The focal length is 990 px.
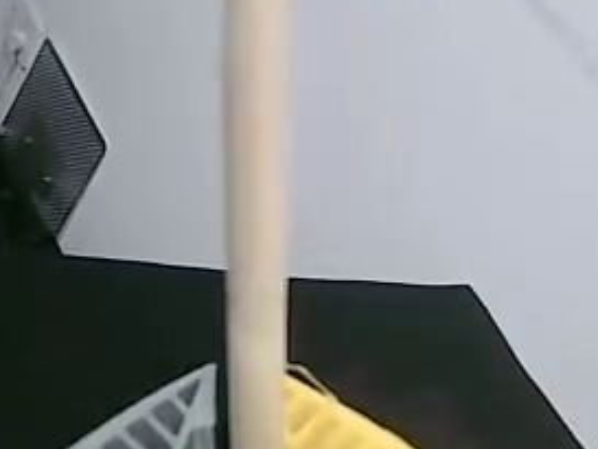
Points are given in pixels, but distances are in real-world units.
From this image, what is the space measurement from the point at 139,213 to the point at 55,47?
1.226 ft

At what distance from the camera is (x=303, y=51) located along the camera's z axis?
1124 mm

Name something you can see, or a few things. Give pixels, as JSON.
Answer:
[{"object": "chopstick", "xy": [259, 25]}]

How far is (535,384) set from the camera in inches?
33.59

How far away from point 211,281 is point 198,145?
0.552 meters

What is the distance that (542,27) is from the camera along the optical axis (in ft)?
2.902

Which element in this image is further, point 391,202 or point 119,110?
point 119,110

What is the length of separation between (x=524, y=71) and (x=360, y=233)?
0.250 meters

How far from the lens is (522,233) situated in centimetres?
89.1

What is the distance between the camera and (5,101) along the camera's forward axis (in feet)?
5.533

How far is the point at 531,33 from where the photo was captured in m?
0.893

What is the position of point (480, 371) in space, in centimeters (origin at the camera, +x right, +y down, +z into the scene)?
(15.0, 12.1, 82.2)

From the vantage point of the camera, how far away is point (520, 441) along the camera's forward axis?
771 mm

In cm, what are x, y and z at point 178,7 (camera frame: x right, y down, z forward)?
(-15.8, -28.4, 129.4)

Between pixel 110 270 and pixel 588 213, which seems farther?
pixel 588 213

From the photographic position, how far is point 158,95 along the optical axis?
1321 mm

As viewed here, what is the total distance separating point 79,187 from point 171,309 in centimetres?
84.1

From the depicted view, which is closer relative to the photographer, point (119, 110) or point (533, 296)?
point (533, 296)
